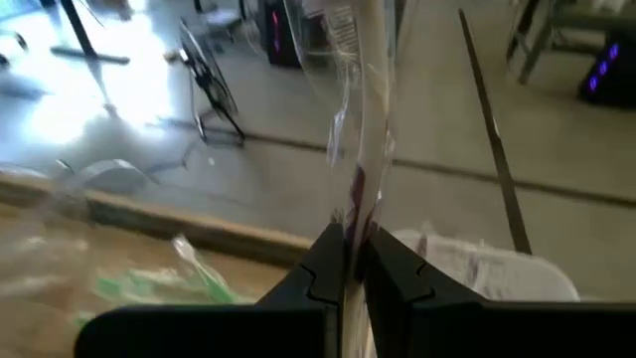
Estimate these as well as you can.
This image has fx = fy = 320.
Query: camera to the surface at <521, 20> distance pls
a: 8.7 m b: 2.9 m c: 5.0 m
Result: b
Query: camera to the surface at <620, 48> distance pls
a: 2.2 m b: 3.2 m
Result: a
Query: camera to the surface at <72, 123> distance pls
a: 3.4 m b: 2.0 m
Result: b
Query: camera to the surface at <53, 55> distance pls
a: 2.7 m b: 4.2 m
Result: a
